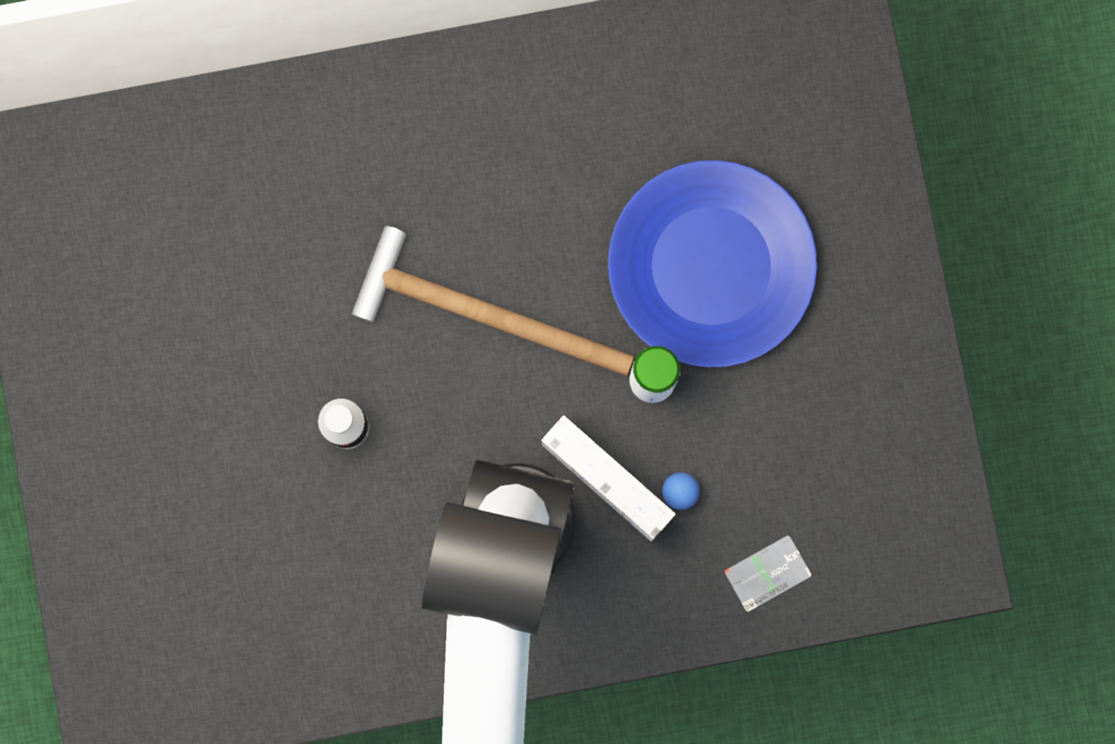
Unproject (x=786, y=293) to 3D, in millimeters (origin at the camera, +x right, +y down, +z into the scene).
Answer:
(266, -92, 2985)

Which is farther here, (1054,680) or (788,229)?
(1054,680)

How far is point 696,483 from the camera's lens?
2946 mm

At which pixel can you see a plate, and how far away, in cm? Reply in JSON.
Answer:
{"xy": [712, 263], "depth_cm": 299.7}

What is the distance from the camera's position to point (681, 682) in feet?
11.896

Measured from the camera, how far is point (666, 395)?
292.8 cm

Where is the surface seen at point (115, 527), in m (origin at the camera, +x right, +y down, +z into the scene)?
(-0.512, 0.180, 2.972)

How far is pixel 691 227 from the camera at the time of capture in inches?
118.16

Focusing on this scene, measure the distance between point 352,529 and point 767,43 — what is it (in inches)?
29.54

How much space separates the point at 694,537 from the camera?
297.0cm

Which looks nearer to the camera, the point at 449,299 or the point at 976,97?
the point at 449,299

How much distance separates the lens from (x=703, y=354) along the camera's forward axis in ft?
9.752

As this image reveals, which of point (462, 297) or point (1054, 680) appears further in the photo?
point (1054, 680)

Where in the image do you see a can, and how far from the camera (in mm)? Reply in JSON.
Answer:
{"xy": [654, 374], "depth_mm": 2854}

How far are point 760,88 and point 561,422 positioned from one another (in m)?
0.472

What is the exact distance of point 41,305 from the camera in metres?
2.997

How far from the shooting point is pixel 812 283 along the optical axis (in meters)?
2.975

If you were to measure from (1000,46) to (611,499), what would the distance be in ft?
3.878

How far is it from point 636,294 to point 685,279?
0.200 feet
